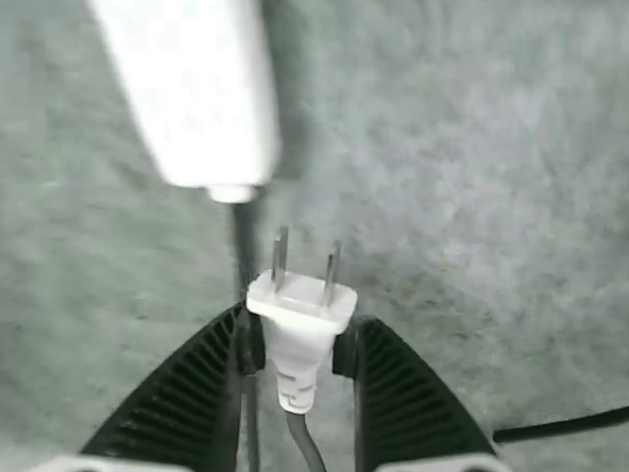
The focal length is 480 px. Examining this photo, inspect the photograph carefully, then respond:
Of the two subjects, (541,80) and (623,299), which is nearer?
(541,80)

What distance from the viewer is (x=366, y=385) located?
0.326ft

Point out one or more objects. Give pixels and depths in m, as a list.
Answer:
- white two-prong plug (302, 303): 0.119 m
- white outlet socket (191, 81): 0.112 m

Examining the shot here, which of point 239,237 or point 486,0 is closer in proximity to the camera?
point 486,0

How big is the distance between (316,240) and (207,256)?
3.6 centimetres

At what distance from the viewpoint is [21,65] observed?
0.438 ft

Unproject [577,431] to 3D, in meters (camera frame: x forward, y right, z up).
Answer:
(0.162, 0.090, -0.067)

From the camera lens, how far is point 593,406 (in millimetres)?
159

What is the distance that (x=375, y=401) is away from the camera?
94mm

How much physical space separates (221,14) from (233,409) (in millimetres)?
83

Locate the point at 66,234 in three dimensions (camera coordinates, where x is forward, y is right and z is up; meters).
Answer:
(0.159, -0.081, 0.000)

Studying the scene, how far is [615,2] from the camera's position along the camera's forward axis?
10.3cm

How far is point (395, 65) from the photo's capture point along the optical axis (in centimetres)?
11.7

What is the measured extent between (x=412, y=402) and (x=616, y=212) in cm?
8.0

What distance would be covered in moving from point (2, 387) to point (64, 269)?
3.02 inches

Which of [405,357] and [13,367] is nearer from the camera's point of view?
[405,357]

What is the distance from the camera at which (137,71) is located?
11.3cm

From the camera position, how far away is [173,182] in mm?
130
